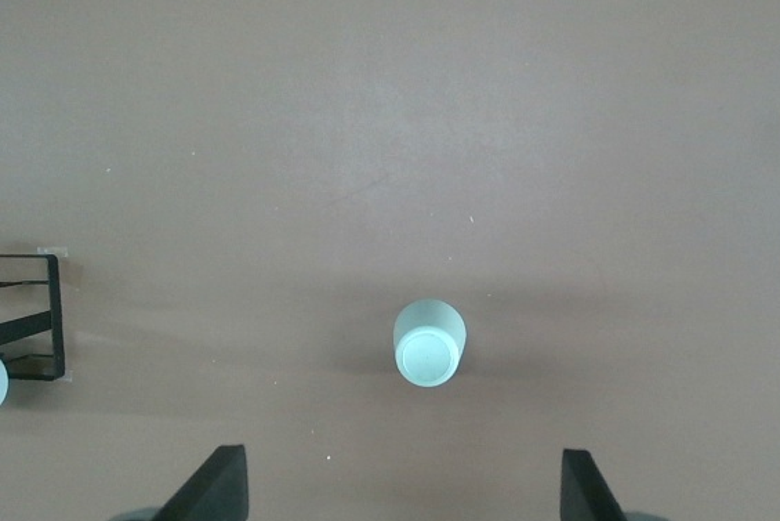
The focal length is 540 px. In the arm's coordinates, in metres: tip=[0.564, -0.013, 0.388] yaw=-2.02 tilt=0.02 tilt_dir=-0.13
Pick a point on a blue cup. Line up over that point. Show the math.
Blue cup: at (431, 328)
Where the gripper would land: (433, 288)
Gap right in the picture: about 0.000 m
Gap up in the picture: about -0.025 m
Picture right, in the arm's axes = (cos(yaw), sin(yaw)) = (cos(-2.02), sin(-2.02)) = (-0.434, -0.901)
Picture up, in the arm's axes = (-sin(yaw), cos(yaw)) = (0.901, -0.434)
Move = gap right * picture right + gap up * picture up = 0.000 * (-0.434, -0.901) + (-0.025) * (0.901, -0.434) = (-0.023, 0.011) m
Goal = tip + move = (0.564, -0.013) + (-0.023, 0.011) = (0.541, -0.002) m
Distance to move = sqrt((-0.023)^2 + 0.011^2) = 0.025 m
Already lined up (within 0.02 m)? 0.025 >= 0.02, so no
